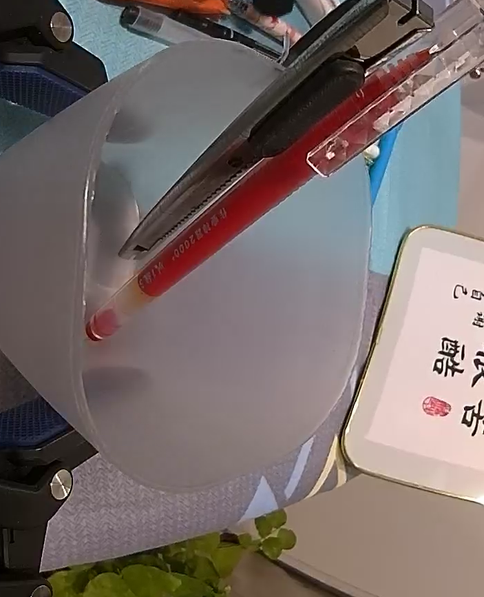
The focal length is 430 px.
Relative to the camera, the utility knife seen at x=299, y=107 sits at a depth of 2.4 inches.
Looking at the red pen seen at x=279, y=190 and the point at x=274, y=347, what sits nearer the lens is the red pen seen at x=279, y=190.
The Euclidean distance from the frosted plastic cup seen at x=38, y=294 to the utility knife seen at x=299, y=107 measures 1.9 inches.
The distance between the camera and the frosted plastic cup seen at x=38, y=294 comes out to 2.3 inches.
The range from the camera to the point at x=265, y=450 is 3.3 inches.
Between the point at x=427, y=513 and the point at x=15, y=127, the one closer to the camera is the point at x=15, y=127.
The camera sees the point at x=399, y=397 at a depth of 10.8 inches.
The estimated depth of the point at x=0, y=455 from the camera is 2.6 inches.
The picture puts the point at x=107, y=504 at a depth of 6.2 inches.
